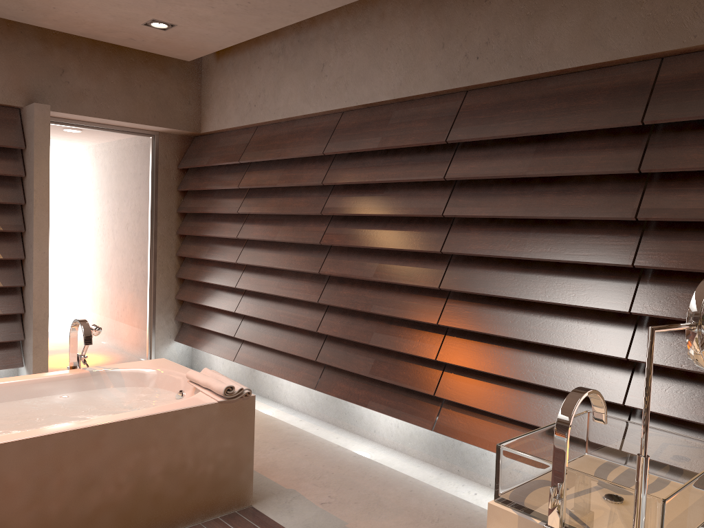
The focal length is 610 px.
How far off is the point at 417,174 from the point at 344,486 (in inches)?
64.8

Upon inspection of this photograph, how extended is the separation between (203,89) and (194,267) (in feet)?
4.89

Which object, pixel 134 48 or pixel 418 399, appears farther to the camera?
pixel 134 48

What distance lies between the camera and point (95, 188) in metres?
4.86

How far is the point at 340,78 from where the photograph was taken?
3.83 metres

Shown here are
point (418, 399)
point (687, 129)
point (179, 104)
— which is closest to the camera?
point (687, 129)

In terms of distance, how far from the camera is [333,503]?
277 cm

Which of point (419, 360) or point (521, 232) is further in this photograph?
point (419, 360)

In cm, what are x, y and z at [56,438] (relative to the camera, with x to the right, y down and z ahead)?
(-103, 61, 214)

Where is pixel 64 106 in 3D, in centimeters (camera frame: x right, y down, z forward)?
(-207, -113, 440)

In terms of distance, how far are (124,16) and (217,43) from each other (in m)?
0.68

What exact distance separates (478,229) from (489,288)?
0.32m

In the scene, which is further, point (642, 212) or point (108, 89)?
point (108, 89)

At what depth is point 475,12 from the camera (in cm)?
308

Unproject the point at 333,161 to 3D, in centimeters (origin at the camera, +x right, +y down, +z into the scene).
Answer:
(-12, -65, 390)

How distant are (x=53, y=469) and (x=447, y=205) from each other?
2115 millimetres

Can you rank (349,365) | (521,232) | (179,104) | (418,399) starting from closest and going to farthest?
(521,232)
(418,399)
(349,365)
(179,104)

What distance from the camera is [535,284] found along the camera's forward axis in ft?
9.20

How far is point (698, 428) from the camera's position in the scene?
2.35 m

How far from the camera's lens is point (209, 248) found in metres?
4.99

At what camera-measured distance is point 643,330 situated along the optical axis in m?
2.48

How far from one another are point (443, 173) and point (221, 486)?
6.04 ft

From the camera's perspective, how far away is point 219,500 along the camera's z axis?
8.55ft
